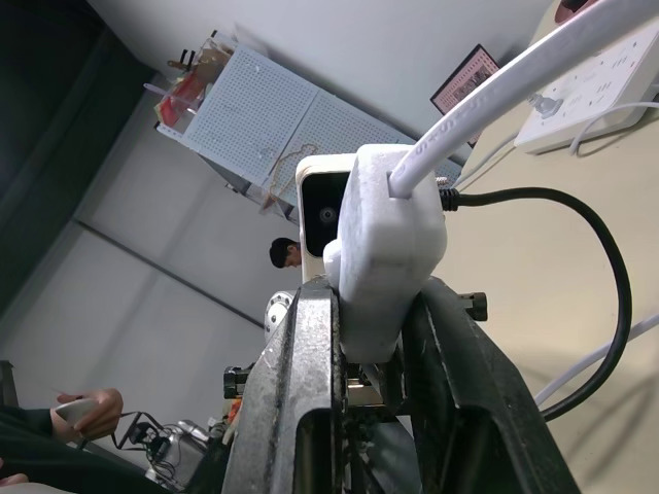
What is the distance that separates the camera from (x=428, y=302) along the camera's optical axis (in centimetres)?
7.4

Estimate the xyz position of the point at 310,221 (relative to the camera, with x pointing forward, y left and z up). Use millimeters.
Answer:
(182, 6, 12)

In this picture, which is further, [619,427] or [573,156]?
[573,156]

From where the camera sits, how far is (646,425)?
0.647ft

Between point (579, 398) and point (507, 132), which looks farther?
point (507, 132)

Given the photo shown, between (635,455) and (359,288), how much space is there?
0.21 meters

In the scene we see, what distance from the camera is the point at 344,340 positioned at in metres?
0.09

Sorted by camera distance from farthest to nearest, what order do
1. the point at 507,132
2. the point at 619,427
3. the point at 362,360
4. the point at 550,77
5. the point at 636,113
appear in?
the point at 507,132
the point at 636,113
the point at 619,427
the point at 362,360
the point at 550,77

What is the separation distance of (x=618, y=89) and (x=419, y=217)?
385 mm

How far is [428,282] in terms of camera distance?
8.0 centimetres

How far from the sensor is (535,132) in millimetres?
465

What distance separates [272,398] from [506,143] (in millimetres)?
667

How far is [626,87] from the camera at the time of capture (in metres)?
0.33

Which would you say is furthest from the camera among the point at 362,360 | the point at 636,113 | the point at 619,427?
the point at 636,113

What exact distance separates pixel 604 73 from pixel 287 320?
45.0cm

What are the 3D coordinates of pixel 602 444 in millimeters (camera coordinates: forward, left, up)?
(212, -148, -104)

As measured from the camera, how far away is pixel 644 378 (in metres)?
0.21

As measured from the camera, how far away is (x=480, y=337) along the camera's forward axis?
0.223ft

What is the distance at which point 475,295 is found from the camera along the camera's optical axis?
17.0cm

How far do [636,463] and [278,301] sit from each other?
238 millimetres

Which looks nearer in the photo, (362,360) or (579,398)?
(362,360)

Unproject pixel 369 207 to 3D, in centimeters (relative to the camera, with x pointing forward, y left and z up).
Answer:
(6.7, -0.7, 0.7)

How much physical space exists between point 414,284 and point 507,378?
0.069 ft
